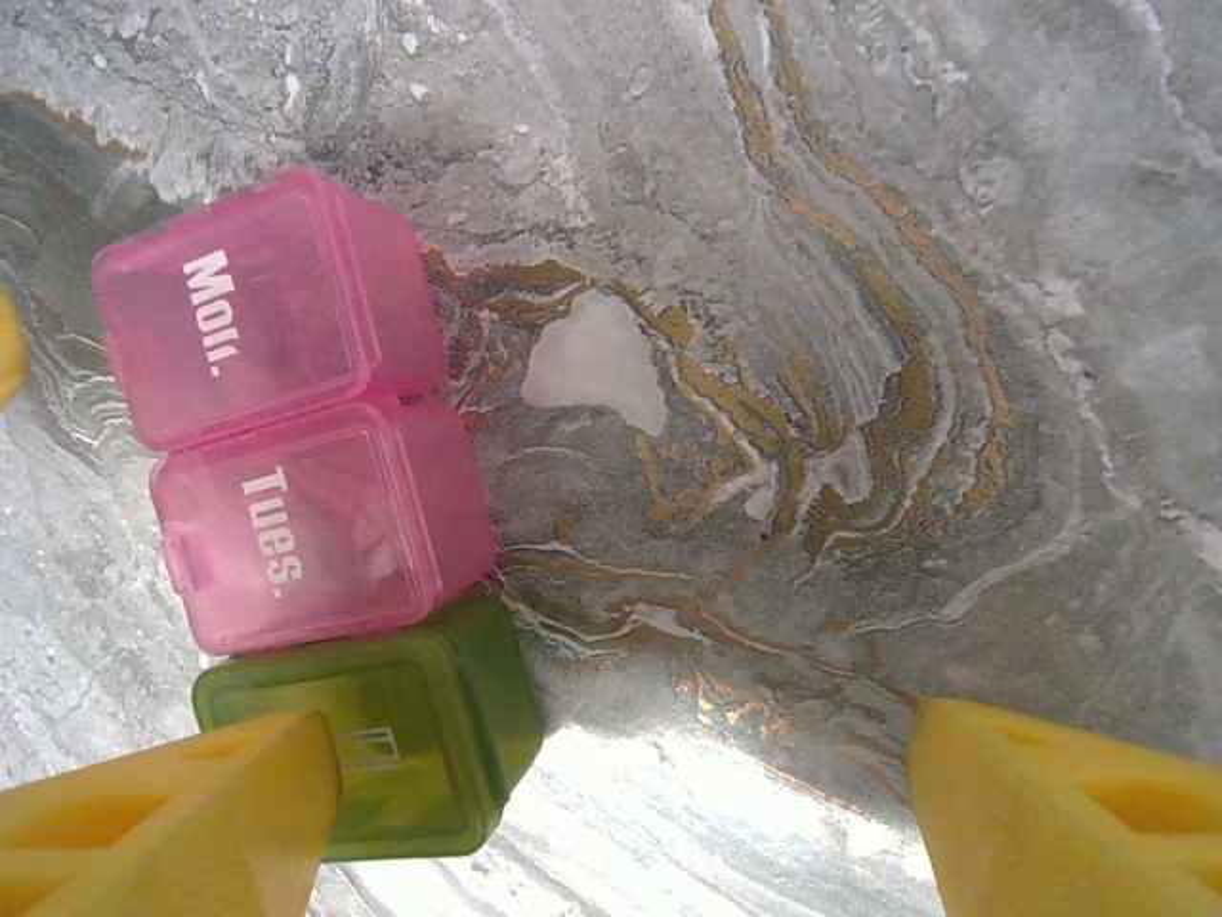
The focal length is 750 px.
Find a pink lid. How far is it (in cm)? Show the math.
Position in the image: (235, 310)
Edges: (207, 210), (270, 418)
Size in the image = √((270 - 207)² + (418 - 210)²) = 217 px
Actual size ≈ 2.7 cm
Depth = focal length × actual size / size in the image = 750 × 2.7 / 217 = 9.3 cm
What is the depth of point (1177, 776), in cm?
7.0
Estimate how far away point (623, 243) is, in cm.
10.1
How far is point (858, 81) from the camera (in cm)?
9.0
